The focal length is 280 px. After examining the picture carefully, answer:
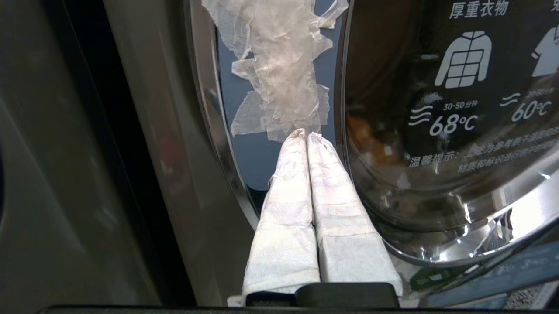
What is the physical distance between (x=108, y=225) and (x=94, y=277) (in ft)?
0.21

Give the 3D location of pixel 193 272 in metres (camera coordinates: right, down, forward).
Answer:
(-0.099, 0.132, 0.333)

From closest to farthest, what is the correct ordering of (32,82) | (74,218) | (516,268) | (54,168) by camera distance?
1. (32,82)
2. (54,168)
3. (74,218)
4. (516,268)

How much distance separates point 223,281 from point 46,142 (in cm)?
23.2

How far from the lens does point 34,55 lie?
9.03 inches

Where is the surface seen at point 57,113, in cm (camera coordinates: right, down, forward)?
(-19.5, -4.0, 25.2)

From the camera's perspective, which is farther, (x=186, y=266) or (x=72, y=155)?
(x=186, y=266)

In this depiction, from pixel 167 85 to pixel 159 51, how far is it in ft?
0.09

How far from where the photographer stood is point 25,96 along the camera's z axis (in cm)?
23.8

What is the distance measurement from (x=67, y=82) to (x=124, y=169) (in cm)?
9.2

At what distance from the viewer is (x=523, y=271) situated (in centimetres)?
45.1

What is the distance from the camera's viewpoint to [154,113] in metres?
0.25

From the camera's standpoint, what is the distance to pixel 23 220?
27.7 centimetres

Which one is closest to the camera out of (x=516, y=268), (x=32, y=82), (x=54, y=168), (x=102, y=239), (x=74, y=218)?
(x=32, y=82)

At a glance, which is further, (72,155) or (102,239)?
(102,239)

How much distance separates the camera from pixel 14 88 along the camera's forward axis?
234 mm

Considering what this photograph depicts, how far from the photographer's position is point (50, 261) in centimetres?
29.9

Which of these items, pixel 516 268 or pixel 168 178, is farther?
pixel 516 268

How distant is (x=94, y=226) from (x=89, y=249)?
28mm

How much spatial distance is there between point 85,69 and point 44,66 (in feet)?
0.09

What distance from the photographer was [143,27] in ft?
0.73

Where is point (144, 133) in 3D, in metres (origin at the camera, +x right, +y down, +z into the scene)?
(-0.122, -0.023, 0.261)

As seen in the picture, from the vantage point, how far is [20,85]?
9.21 inches
